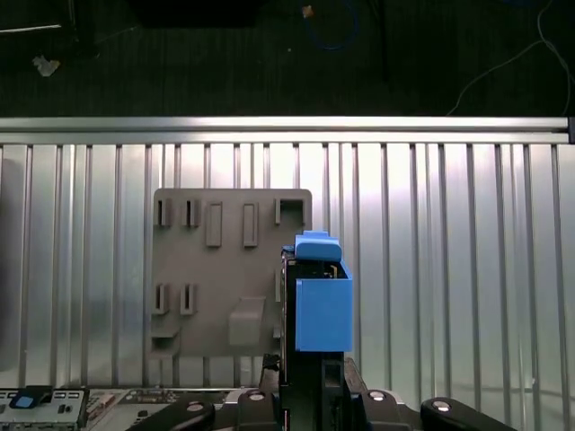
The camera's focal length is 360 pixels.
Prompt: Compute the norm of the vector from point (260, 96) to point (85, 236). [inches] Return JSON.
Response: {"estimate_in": 36.9}

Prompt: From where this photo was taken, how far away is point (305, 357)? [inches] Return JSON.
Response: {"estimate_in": 4.8}

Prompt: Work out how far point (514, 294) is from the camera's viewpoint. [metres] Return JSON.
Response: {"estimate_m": 0.473}

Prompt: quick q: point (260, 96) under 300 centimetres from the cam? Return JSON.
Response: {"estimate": true}

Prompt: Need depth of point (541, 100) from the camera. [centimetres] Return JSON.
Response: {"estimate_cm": 129.2}

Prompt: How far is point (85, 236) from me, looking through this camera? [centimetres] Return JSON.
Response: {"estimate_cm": 46.4}

